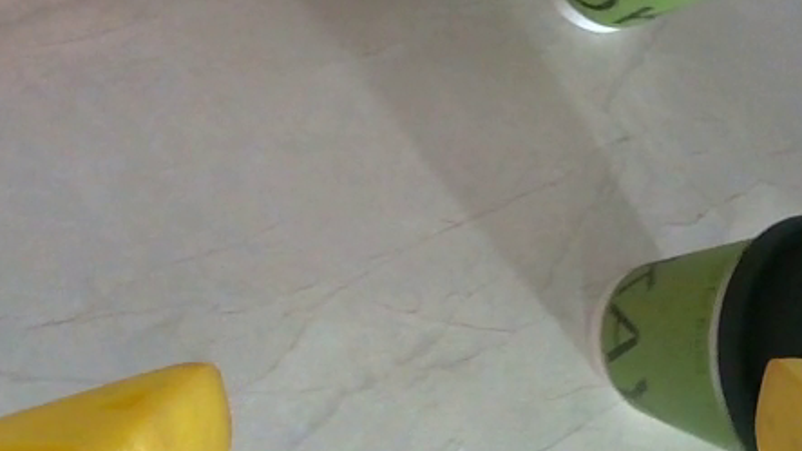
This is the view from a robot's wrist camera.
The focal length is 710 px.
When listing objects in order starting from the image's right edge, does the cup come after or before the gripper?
Before

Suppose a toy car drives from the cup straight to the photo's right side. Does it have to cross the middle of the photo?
No

